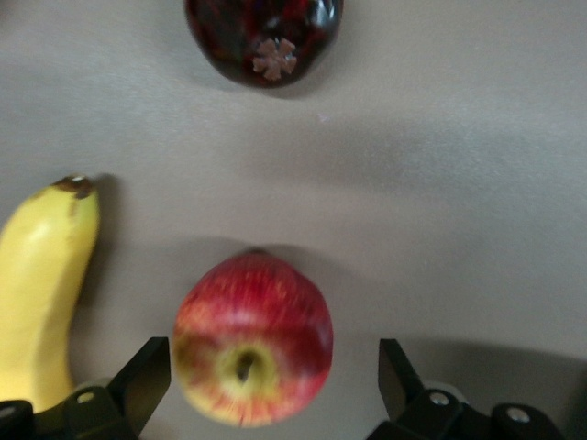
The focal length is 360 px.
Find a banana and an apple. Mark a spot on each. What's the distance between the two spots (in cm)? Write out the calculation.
Banana: at (48, 238), depth ≈ 15.8 cm
Apple: at (251, 344), depth ≈ 13.9 cm
Offset across the image ≈ 10.2 cm
Depth offset = 15.8 - 13.9 = 1.9 cm
Distance = sqrt(offset across the image^2 + depth offset^2) = sqrt(10.2^2 + 1.9^2) = 10.4 cm
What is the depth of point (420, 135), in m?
0.183
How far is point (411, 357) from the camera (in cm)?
21.6
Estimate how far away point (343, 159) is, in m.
0.185
